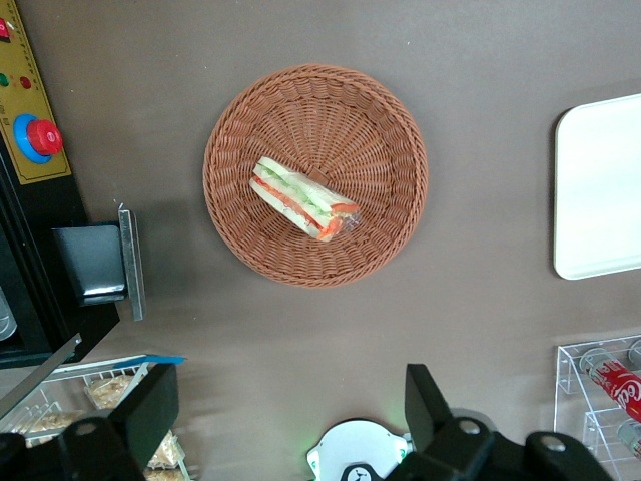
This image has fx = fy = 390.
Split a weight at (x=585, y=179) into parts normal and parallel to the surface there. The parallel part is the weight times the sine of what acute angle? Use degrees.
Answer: 1
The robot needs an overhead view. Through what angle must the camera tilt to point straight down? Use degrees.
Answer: 19
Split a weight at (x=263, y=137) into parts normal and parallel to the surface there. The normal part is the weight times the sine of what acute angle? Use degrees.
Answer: 87
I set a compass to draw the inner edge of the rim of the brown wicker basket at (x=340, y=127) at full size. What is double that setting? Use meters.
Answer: 0.273
